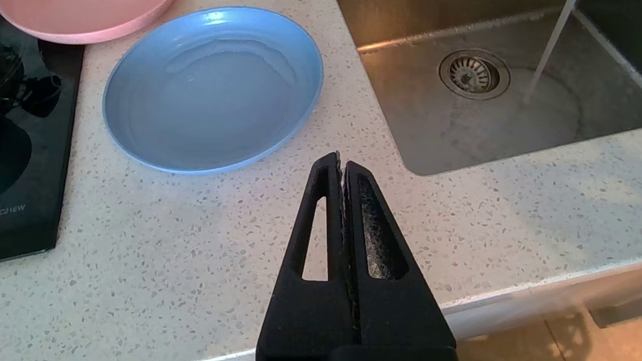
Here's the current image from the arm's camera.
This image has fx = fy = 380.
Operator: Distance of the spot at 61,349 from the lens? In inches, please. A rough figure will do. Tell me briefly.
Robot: From where the picture was taken, the spot at 61,349 is about 10 in away.
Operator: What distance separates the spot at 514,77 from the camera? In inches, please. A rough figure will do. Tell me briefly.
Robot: The spot at 514,77 is at a depth of 27 in.
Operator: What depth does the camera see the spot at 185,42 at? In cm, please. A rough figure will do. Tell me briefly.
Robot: Seen from the camera, the spot at 185,42 lies at a depth of 39 cm.
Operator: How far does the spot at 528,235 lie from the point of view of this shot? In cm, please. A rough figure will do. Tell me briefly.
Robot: Looking through the camera, the spot at 528,235 is about 29 cm away.
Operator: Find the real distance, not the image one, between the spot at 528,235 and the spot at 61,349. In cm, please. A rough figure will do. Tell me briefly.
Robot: The spot at 528,235 and the spot at 61,349 sit about 34 cm from each other.
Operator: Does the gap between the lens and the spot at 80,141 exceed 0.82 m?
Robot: no
